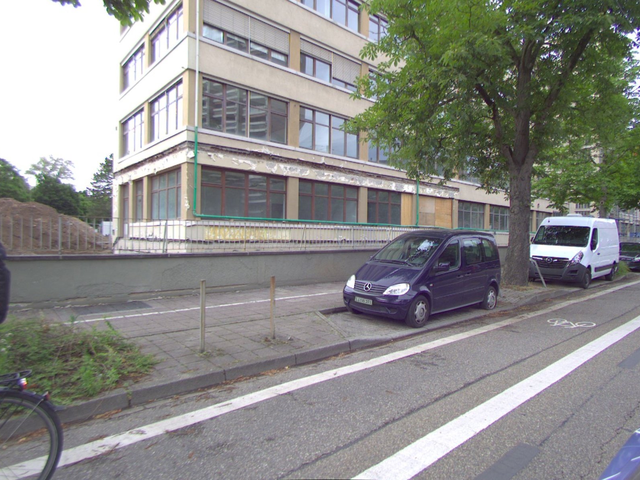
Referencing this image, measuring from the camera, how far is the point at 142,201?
2365cm

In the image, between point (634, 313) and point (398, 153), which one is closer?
point (634, 313)

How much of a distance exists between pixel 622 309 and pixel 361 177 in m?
18.8

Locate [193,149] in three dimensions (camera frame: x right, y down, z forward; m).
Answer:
(-5.94, -4.08, 18.71)

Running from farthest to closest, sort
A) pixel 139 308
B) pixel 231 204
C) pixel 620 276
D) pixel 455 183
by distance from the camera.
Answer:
pixel 455 183
pixel 231 204
pixel 620 276
pixel 139 308

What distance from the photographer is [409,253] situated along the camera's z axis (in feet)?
30.4

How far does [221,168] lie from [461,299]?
48.5 ft

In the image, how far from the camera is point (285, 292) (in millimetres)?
10014

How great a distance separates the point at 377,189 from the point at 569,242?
1511 cm

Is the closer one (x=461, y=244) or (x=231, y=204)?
(x=461, y=244)

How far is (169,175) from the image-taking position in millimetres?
22381

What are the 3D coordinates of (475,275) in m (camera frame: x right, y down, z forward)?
(3.36, 0.73, 8.54)

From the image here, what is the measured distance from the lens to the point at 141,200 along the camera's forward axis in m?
24.3

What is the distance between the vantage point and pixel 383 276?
7.42m

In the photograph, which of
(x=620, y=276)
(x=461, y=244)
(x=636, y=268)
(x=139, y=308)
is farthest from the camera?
(x=636, y=268)

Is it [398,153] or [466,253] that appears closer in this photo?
[466,253]

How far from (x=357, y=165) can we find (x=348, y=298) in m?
18.7

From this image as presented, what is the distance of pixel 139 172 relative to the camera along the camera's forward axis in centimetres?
2370

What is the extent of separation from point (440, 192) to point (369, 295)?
88.0 ft

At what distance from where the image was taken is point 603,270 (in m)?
14.2

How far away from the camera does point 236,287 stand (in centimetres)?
1009

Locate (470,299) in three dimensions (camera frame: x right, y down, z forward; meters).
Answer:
(3.22, 1.23, 8.45)

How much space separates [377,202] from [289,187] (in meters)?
7.73
